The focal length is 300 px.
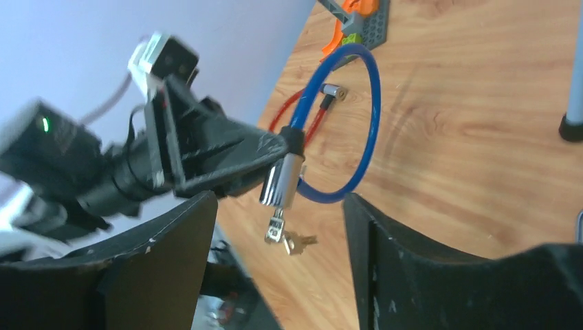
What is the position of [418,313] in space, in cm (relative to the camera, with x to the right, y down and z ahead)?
(2.8, 3.3, 6.4)

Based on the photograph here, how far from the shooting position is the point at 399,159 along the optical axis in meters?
0.395

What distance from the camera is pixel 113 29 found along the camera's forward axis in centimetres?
65.8

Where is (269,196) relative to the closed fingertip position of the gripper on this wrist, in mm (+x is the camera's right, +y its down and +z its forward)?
(-8, 6, 63)

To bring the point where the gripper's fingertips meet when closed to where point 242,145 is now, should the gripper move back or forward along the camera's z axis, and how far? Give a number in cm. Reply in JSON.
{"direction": "forward", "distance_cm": 7.2}

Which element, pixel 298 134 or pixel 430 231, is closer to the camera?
pixel 298 134

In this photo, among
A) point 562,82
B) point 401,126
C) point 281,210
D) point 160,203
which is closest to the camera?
point 281,210

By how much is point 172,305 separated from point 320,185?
0.421 meters

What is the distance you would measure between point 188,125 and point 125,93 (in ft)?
1.863

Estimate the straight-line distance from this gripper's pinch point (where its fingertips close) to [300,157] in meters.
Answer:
0.075

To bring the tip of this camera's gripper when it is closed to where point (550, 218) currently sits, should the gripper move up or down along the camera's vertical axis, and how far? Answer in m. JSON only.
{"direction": "down", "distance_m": 0.029}

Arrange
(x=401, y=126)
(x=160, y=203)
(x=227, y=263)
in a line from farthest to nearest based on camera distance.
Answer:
(x=160, y=203) > (x=227, y=263) > (x=401, y=126)

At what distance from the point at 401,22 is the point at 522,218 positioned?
36.6 cm

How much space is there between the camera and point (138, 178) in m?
0.248

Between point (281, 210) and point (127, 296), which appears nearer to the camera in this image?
point (127, 296)

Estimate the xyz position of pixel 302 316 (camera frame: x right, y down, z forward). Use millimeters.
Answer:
(20, 222, 426)

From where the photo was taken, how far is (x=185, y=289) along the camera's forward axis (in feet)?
0.348

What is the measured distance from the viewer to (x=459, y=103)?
354mm

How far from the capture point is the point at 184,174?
0.218 m

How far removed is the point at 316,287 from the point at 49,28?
73.0 cm

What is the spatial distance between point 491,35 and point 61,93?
2.618ft

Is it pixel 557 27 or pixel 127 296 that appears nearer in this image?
pixel 127 296

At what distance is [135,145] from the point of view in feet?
0.832

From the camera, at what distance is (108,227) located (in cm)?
30.4

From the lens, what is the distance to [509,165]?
0.943 ft

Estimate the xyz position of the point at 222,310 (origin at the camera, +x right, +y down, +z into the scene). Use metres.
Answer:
(-0.130, 0.289, 0.577)

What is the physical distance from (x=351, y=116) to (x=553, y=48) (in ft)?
0.873
